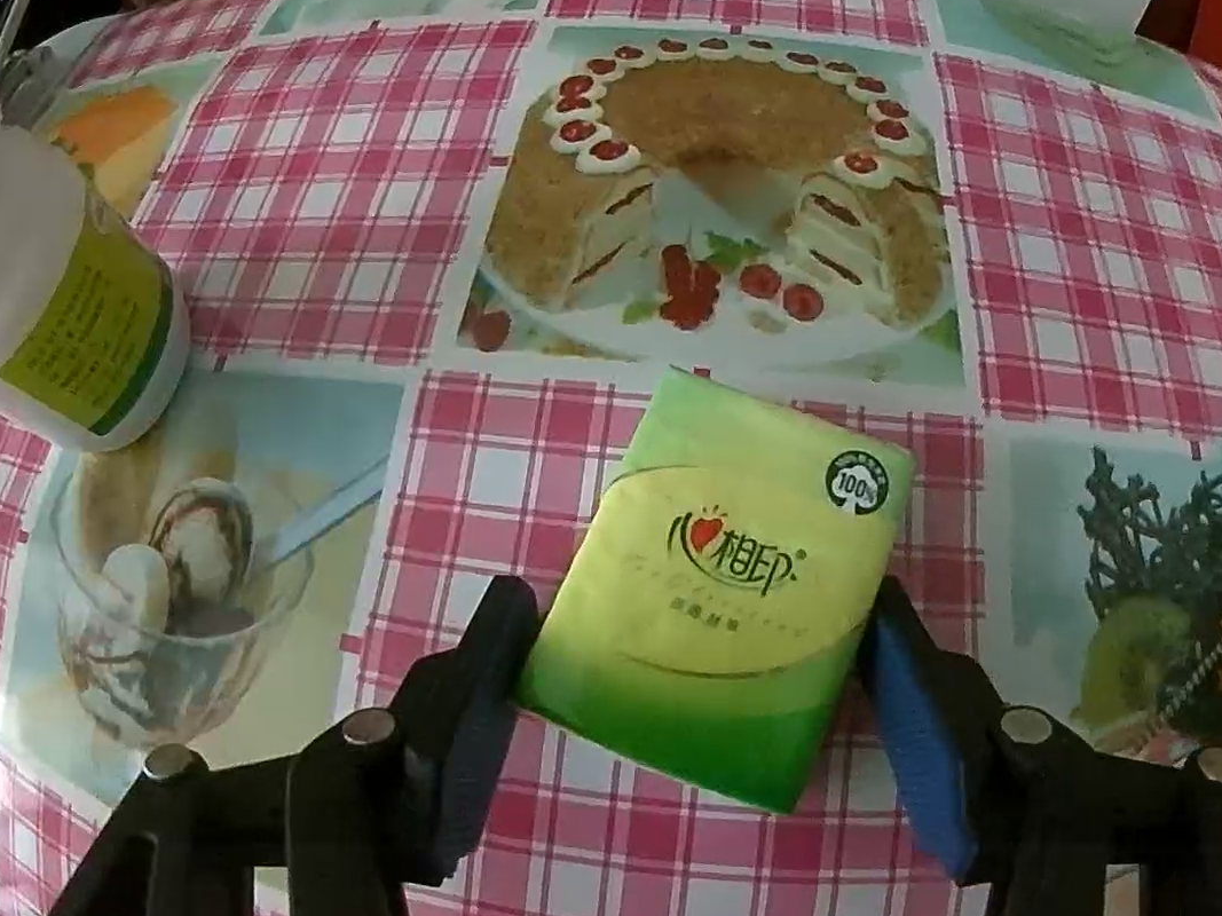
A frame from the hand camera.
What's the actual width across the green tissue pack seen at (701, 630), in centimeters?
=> 4.5 centimeters
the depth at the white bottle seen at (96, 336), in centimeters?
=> 11.3 centimeters
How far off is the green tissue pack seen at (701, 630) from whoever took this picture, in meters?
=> 0.101 meters
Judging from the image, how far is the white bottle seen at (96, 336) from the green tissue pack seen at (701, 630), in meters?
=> 0.141 meters
